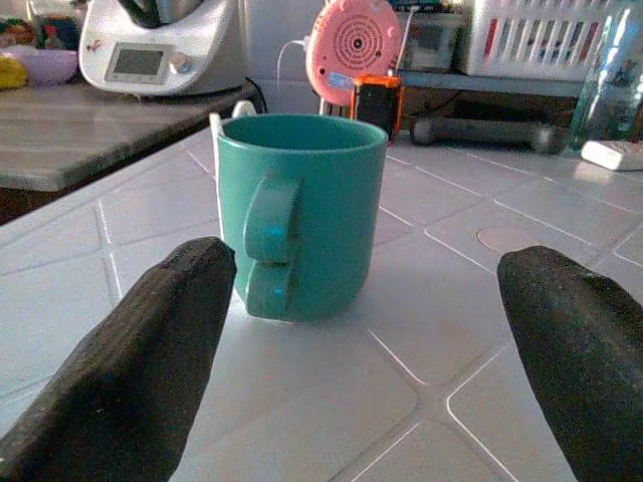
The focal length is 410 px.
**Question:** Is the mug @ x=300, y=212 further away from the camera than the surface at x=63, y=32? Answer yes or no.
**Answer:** No

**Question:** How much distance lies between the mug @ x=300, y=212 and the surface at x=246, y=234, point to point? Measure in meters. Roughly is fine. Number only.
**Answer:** 0.03

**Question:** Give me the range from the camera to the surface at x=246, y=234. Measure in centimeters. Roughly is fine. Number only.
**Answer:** 15

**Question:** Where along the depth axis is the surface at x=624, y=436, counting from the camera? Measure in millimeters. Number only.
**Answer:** 62

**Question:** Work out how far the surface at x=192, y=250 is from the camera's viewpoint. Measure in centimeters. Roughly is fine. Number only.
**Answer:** 9

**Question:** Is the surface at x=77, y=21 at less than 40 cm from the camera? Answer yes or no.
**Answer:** No

